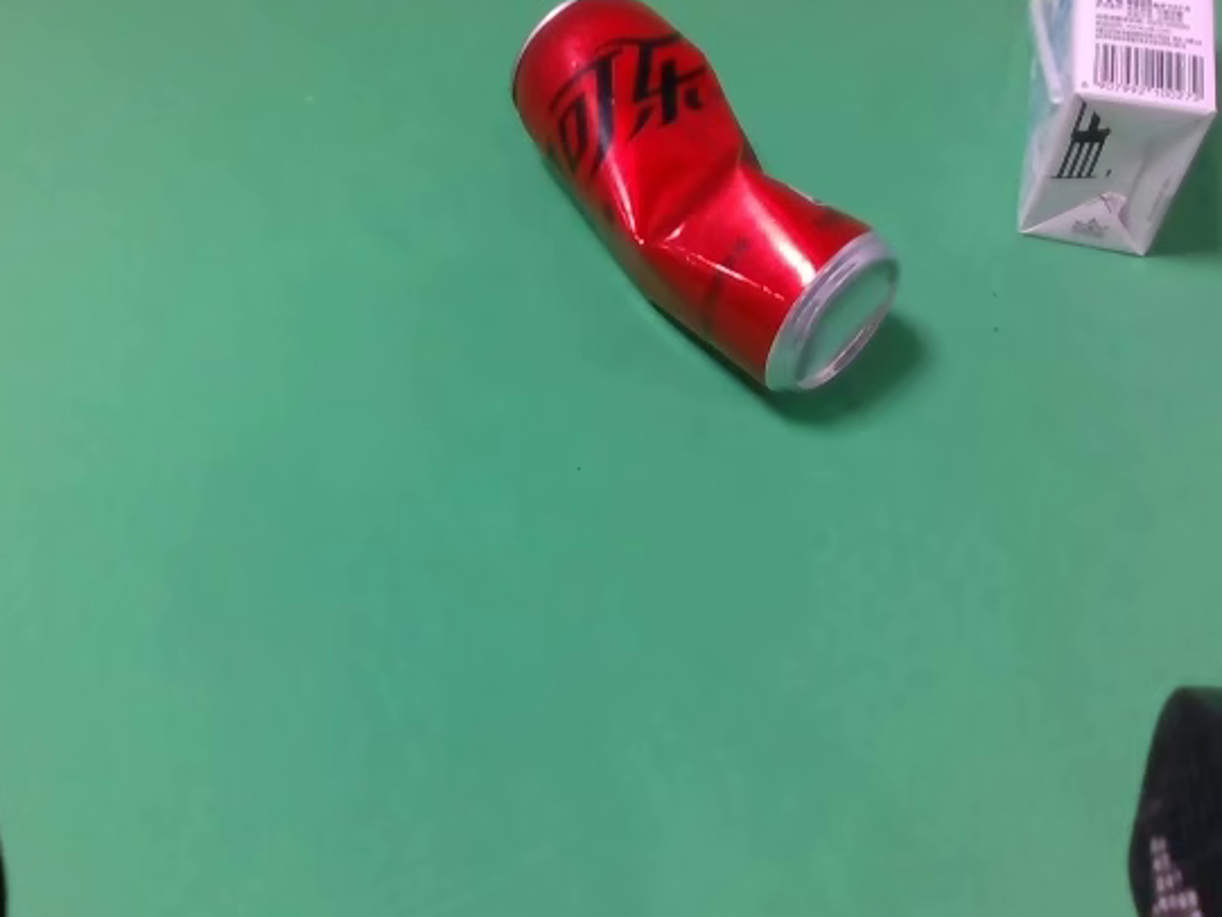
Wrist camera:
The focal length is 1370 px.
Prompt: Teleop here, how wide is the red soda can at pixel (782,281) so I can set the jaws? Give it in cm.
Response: 5.1 cm

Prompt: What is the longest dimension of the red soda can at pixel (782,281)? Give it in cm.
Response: 15.0 cm

